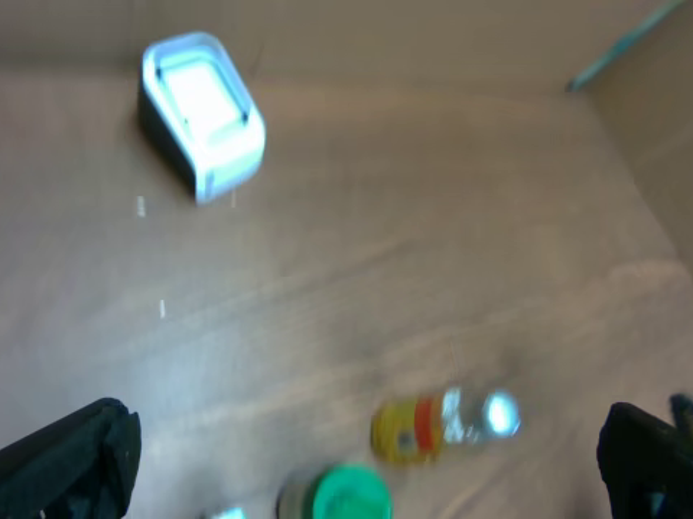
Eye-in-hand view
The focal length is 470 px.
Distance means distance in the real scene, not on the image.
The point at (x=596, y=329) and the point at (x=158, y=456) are 60.7 centimetres apart.
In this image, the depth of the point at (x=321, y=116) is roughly 61.8 centimetres.
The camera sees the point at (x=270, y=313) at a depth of 47.4 centimetres.
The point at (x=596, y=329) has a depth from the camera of 68.3 centimetres.
